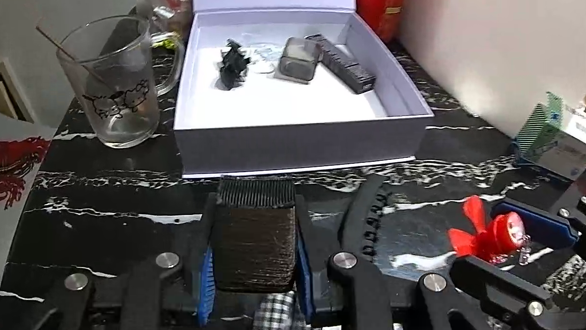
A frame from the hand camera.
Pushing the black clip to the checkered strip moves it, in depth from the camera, closer
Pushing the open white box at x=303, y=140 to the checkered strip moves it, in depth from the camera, closer
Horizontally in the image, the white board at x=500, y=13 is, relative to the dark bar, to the right.
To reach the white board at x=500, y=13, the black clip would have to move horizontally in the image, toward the right.
